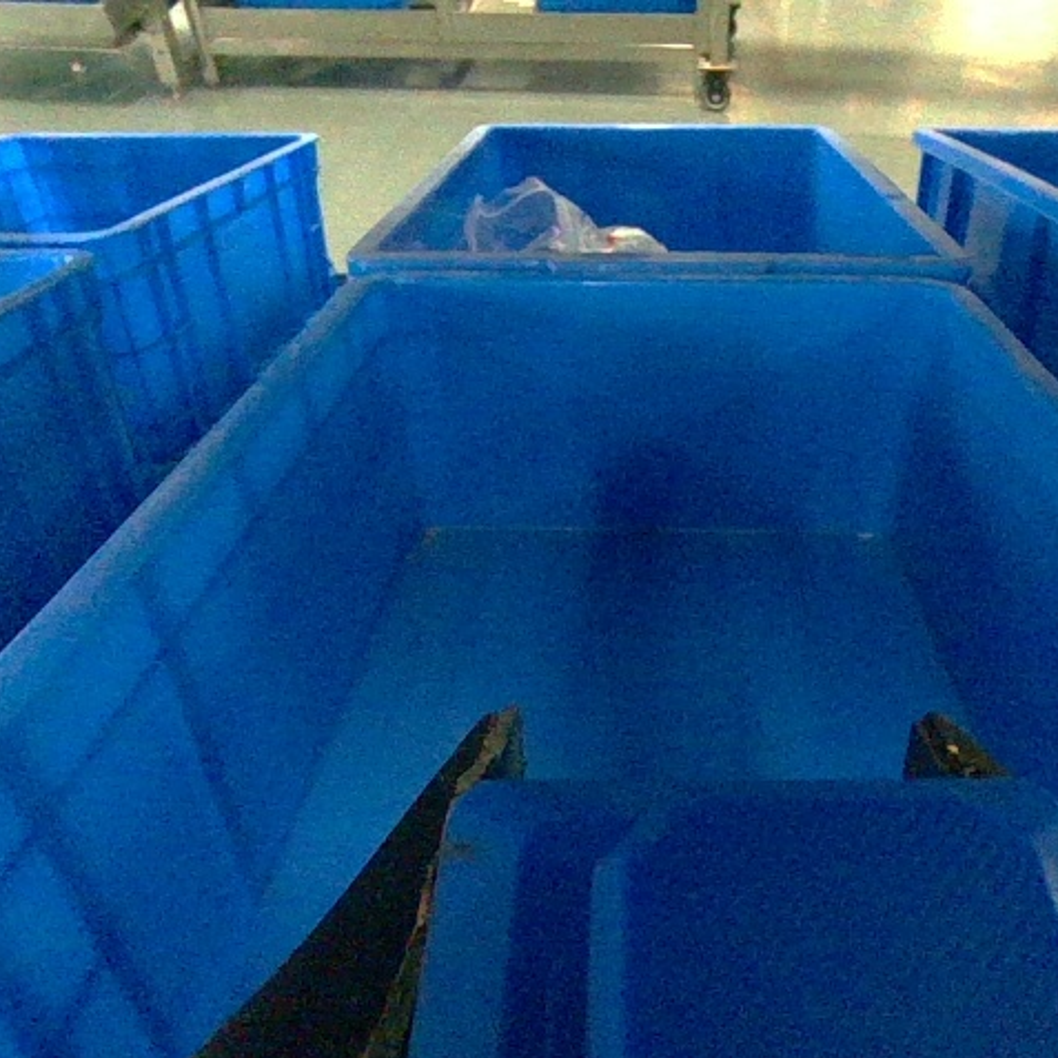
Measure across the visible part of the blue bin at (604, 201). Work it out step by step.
Actual size ≈ 34.1 cm
Opposite edges: (407, 200), (910, 203)
Size in pixels = √((910 - 407)² + (203 - 200)²) = 503 px
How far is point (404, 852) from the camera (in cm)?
7.0
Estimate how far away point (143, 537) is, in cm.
25.4
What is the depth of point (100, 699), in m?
0.228
